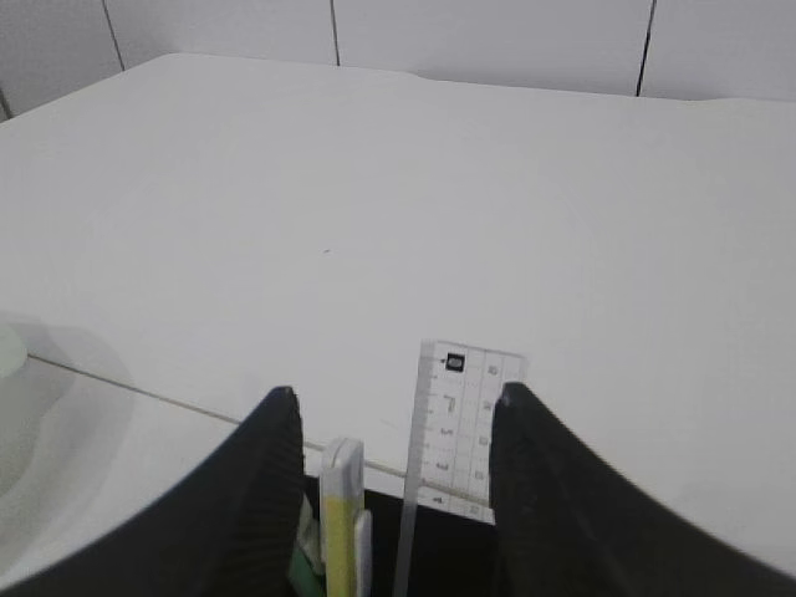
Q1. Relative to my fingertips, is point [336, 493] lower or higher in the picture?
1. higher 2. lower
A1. 2

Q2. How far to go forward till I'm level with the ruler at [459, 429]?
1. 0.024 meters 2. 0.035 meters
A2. 2

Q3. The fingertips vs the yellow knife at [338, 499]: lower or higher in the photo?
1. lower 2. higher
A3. 2

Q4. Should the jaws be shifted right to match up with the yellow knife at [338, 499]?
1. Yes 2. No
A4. 2

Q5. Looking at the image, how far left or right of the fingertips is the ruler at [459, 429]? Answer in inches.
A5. right 0.7 inches

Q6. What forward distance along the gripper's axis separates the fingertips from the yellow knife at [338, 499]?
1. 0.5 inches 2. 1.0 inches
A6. 2

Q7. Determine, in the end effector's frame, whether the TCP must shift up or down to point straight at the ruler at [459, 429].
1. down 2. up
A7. 1

